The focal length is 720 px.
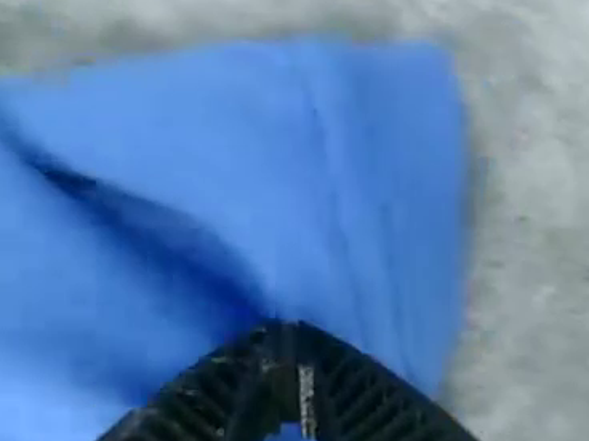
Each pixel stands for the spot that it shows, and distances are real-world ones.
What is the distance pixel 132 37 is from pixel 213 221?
0.035 metres

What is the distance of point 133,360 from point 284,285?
3.0 cm

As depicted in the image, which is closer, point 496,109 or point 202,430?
point 202,430

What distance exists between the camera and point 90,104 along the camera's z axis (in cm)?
11.6

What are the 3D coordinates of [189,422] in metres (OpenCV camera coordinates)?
(-0.015, 0.029, 0.103)

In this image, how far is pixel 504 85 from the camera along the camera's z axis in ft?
0.412

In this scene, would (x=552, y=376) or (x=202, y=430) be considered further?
(x=552, y=376)

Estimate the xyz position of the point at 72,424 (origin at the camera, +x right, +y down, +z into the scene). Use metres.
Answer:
(-0.039, 0.036, 0.131)

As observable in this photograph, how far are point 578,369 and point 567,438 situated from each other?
0.050ft

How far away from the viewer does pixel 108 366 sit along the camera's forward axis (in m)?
0.128

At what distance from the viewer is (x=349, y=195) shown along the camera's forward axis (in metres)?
0.120

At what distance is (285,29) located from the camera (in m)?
0.125

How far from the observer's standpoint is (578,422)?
0.141 metres

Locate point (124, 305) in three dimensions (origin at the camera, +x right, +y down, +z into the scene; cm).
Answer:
(-2.9, 1.5, 12.5)

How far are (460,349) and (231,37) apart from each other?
0.235 feet

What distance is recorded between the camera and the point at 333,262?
0.122 meters

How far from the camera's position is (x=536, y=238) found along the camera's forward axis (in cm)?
13.2

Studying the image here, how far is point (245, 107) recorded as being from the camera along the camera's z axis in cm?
11.6

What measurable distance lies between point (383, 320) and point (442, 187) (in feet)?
0.083
